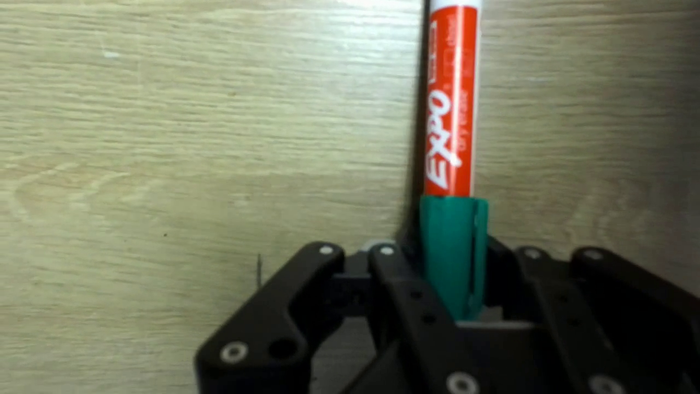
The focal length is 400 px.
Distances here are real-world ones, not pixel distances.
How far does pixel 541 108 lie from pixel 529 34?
2.9cm

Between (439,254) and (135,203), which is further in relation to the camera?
(135,203)

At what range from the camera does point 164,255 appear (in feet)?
0.57

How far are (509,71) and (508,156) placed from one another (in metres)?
0.03

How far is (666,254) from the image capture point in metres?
0.17

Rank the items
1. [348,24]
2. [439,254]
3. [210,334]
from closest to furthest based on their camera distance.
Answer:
[439,254], [348,24], [210,334]

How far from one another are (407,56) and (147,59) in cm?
10.3

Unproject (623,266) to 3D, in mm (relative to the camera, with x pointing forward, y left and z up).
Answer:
(116, -78, -20)

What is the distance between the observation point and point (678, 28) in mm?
156

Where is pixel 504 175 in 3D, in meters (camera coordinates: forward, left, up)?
(0.167, -0.063, 0.009)

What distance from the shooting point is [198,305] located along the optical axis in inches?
7.08

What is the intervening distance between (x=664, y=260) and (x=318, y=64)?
0.17 meters

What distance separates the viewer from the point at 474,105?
0.473 feet

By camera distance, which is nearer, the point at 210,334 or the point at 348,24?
the point at 348,24

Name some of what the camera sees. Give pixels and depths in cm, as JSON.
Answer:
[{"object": "green cap", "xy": [448, 241], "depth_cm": 13.5}]

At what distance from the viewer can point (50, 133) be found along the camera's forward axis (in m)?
0.17

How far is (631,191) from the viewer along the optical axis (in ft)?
0.56

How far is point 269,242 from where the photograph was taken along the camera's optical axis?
17.3 centimetres
